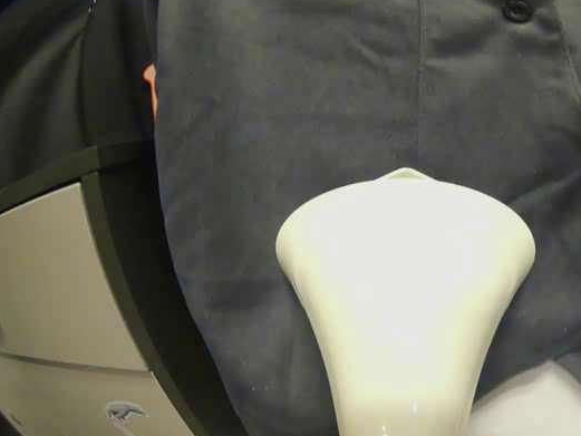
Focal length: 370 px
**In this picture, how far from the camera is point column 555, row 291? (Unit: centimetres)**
about 13.8 cm

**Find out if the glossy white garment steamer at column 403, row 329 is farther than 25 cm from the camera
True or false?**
false

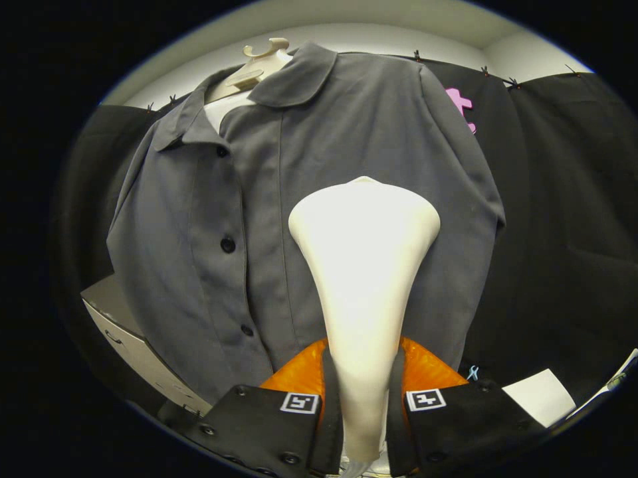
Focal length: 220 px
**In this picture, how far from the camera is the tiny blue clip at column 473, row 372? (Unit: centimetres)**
about 82.5 cm

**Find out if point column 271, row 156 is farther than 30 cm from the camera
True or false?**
false

